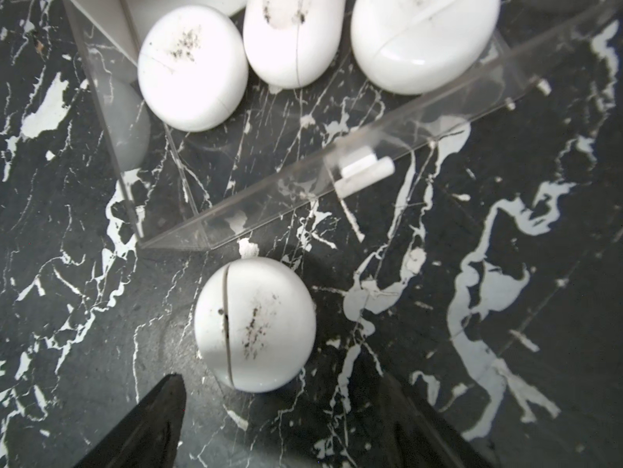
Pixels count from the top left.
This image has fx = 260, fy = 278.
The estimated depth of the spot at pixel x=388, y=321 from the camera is 4.4 inches.
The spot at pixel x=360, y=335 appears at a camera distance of 4.5 inches.
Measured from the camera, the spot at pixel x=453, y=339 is 4.3 inches away.
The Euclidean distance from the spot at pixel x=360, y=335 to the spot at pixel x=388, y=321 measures 0.5 inches.
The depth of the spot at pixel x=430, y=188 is 4.6 inches.
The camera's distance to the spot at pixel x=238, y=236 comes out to 4.8 inches.
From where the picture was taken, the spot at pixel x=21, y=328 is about 5.0 inches away.
